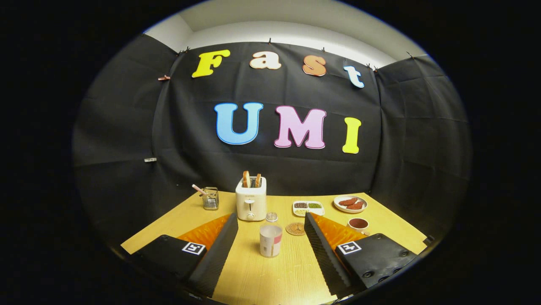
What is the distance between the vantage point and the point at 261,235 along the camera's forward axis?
29.0 cm

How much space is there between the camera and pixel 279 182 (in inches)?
35.68

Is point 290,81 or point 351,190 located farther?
point 351,190

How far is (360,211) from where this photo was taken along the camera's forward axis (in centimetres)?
55.8

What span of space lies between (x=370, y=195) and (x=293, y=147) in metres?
0.96

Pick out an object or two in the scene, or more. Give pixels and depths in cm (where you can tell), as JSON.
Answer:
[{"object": "wooden tabletop", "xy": [262, 275]}, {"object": "small metal holder", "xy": [210, 198], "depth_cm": 56.2}, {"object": "white toaster", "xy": [250, 204], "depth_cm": 49.1}, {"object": "plate", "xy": [350, 204], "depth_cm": 64.3}]

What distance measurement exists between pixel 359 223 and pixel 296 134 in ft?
2.28

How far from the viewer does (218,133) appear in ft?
2.68

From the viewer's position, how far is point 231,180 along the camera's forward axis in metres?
0.85

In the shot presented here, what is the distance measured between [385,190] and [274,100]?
130.0 centimetres

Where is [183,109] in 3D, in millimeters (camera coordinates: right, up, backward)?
(-631, 384, -758)

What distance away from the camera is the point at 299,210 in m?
0.61

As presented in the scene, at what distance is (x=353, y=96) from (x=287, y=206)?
1.10 meters

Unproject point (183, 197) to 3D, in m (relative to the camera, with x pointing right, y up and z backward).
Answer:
(-0.660, -0.329, -0.813)

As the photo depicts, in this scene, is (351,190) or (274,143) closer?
(274,143)

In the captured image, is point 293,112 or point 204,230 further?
point 293,112

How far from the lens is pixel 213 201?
0.57 metres

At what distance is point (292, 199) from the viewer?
75.9cm
